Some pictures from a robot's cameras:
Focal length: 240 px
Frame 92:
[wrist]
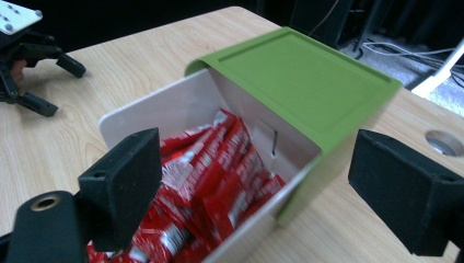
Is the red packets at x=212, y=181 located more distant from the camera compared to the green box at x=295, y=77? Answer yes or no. no
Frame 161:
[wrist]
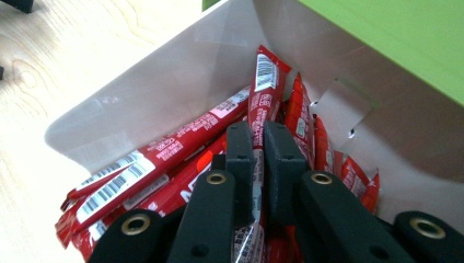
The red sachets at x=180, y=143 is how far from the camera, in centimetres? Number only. 12.0
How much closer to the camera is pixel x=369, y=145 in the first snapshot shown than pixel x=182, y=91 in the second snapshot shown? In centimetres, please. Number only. 4.6
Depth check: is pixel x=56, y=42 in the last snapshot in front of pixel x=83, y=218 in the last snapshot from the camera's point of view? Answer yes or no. no
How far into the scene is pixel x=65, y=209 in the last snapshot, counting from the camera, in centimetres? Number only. 10.2
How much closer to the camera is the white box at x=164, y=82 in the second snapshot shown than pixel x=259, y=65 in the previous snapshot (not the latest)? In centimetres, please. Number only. 10.9
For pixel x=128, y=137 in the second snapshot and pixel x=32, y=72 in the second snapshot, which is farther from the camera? pixel x=32, y=72 in the second snapshot
